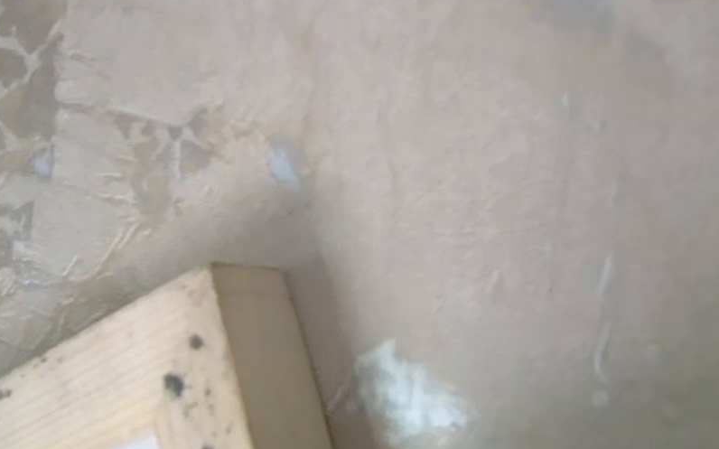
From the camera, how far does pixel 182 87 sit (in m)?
0.143

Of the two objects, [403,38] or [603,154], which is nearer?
[603,154]

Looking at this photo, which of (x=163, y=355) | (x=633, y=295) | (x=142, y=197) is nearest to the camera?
(x=633, y=295)

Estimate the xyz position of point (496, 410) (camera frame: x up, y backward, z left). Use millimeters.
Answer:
(-28, -96, -23)

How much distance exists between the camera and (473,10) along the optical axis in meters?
0.107

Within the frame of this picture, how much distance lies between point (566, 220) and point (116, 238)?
104 millimetres

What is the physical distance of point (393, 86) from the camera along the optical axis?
0.114 meters

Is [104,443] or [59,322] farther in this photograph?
[59,322]

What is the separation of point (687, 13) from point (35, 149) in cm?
15.5

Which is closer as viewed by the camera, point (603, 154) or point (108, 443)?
point (603, 154)

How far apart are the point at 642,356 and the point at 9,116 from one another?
168 mm

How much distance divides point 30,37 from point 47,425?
0.101m

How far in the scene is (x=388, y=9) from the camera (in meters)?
0.116

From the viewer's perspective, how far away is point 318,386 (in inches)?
4.53

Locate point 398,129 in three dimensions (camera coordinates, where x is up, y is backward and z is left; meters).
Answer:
(0.016, -0.112, -0.008)

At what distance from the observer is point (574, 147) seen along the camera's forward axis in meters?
0.095

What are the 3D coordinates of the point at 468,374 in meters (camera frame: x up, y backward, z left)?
(-0.023, -0.100, -0.019)

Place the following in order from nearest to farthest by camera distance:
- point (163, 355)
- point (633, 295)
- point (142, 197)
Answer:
point (633, 295) < point (163, 355) < point (142, 197)

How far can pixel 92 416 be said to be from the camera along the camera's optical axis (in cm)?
11.8

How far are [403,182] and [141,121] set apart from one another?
0.232 feet

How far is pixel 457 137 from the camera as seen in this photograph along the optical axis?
4.16 inches

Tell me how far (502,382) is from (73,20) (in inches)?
5.42

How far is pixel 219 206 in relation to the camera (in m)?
0.133
